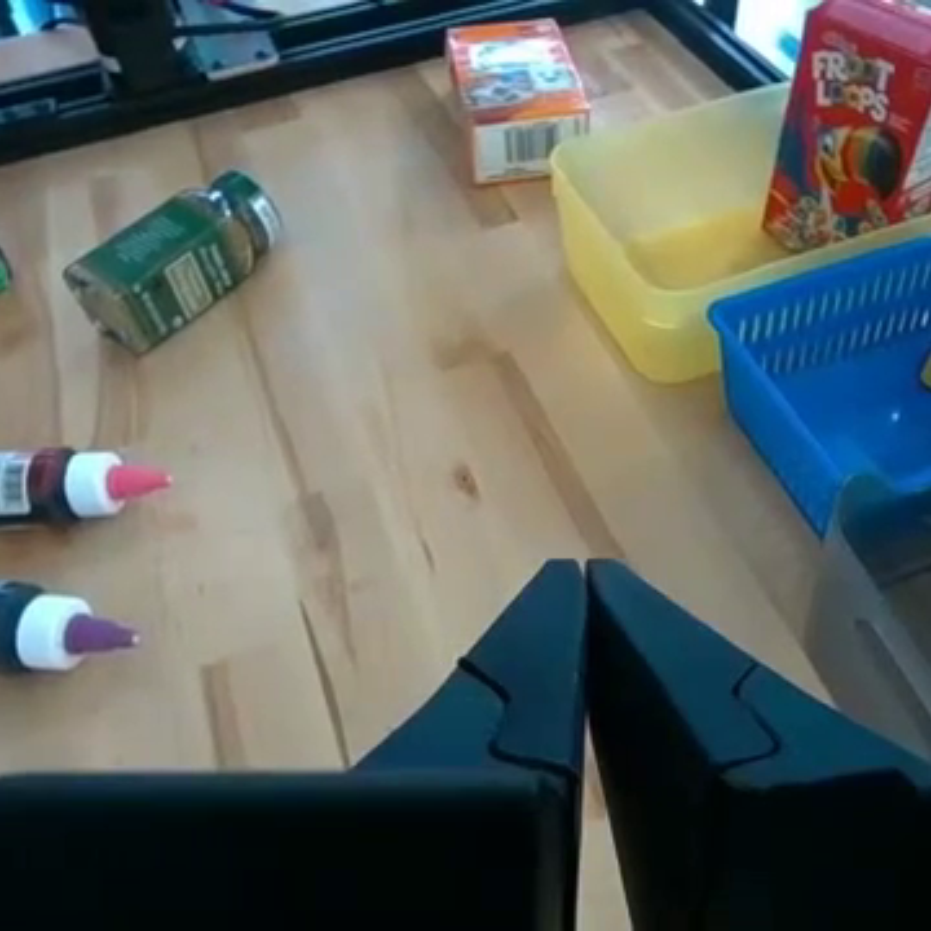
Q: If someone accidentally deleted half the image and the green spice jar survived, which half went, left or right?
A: right
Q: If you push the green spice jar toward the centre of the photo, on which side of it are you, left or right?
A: left
